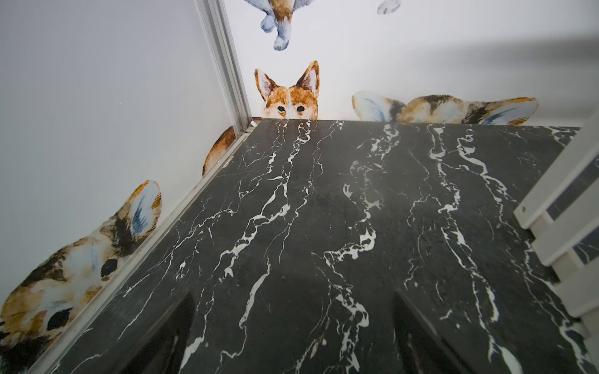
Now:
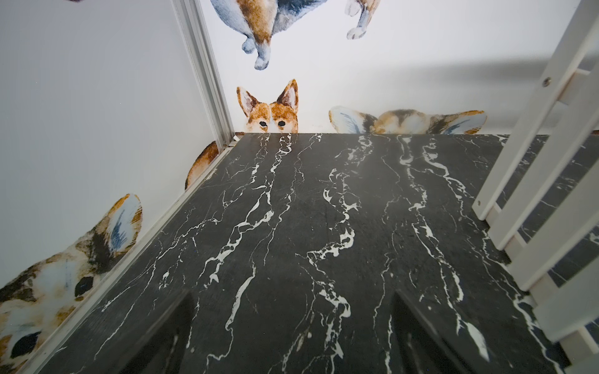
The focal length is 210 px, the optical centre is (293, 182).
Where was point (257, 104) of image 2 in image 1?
[276, 87]
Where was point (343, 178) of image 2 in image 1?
[365, 172]
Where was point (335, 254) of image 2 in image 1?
[354, 257]
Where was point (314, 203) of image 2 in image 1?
[333, 198]
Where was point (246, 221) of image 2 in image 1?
[262, 214]
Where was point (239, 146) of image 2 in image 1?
[256, 132]
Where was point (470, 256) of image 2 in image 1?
[509, 270]
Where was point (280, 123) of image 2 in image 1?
[299, 109]
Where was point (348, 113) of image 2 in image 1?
[373, 99]
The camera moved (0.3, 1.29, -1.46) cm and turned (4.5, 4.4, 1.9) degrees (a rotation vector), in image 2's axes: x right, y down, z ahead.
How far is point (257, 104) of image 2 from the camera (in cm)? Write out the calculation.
Match in image 1: (276, 87)
Lens distortion: small
Corrected for the turn = (276, 87) rotated by (-4.5, -4.4, -1.9) degrees = (258, 106)
Disparity in y = 106 - 104 = 2 px, too small to triangulate
Estimated depth ≈ 48.6 cm
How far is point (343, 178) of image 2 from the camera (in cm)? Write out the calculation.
Match in image 1: (365, 172)
Lens distortion: small
Corrected for the turn = (365, 172) rotated by (-4.5, -4.4, -1.9) degrees = (347, 186)
Disparity in y = 186 - 178 = 8 px, too small to triangulate
Estimated depth ≈ 32.9 cm
